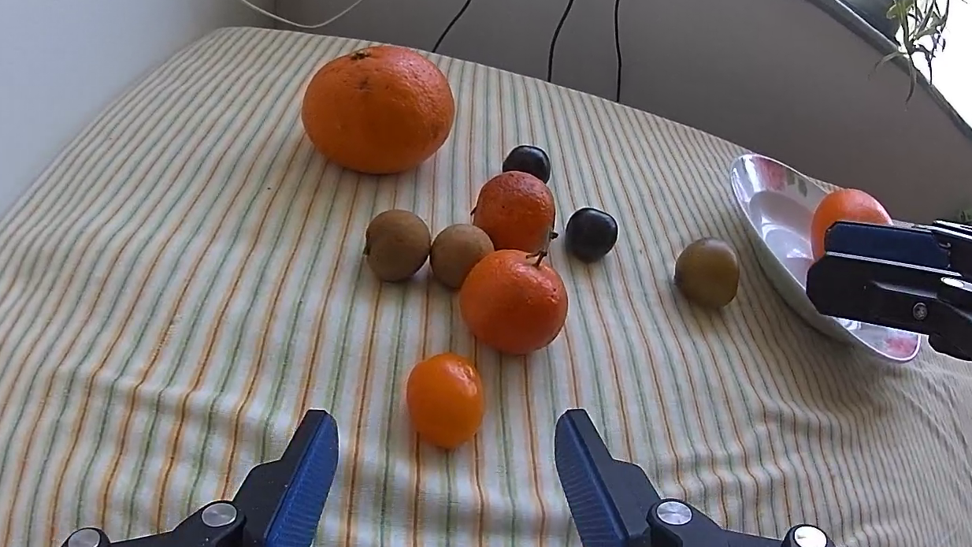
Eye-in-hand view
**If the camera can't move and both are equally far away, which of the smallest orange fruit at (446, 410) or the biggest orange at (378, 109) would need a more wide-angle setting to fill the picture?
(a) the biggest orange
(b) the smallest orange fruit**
(a) the biggest orange

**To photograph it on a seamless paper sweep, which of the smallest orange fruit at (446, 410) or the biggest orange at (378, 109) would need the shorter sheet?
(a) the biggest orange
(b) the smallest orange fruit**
(b) the smallest orange fruit

